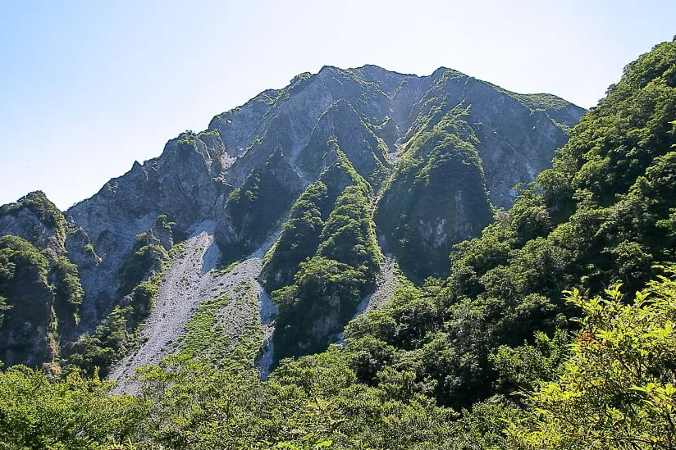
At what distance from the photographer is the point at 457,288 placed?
170ft

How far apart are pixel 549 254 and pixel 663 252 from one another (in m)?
8.68

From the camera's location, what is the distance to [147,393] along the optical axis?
30018 millimetres

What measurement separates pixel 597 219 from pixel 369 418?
29.6m

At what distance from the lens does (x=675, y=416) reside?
5.72 metres

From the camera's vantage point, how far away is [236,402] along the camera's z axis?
21.2 m

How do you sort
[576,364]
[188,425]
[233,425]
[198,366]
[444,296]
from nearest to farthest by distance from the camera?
[576,364] → [233,425] → [188,425] → [198,366] → [444,296]

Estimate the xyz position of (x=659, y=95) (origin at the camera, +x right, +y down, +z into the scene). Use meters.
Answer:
(36.17, -14.68, 45.46)

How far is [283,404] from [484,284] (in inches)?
1161

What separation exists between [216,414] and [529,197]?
52663 millimetres

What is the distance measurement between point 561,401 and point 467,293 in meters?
45.6

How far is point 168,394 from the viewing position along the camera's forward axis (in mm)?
24439

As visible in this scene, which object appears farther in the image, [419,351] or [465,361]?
[419,351]

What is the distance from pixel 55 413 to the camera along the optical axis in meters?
20.4

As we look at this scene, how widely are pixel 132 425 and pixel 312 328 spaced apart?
169 ft

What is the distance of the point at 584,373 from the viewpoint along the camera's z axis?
661 centimetres

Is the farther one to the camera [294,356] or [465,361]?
[294,356]

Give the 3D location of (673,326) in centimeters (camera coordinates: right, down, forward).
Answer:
(457, 140, 553)

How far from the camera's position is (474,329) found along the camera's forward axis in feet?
122

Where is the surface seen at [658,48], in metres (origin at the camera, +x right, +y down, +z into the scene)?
(46.33, -25.66, 58.35)

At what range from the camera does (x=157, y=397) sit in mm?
27597

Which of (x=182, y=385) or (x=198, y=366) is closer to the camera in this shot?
(x=182, y=385)

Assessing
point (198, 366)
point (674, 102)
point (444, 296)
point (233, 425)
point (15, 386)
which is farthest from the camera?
point (444, 296)
